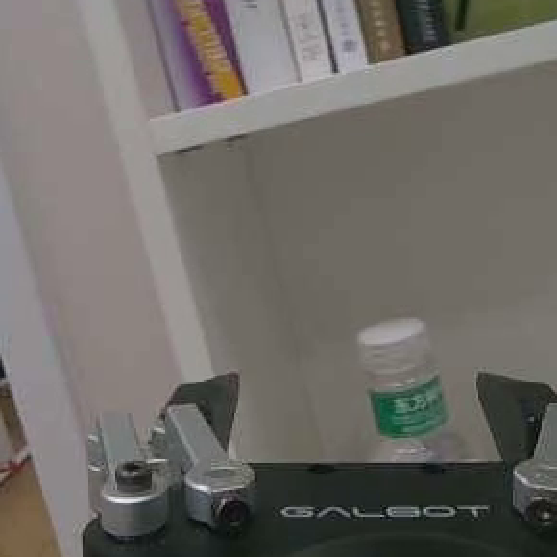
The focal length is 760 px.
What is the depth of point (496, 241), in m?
0.610
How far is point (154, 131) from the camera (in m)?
0.379
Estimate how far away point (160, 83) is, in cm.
41.6
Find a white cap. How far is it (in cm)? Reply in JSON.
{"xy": [392, 346], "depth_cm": 40.8}
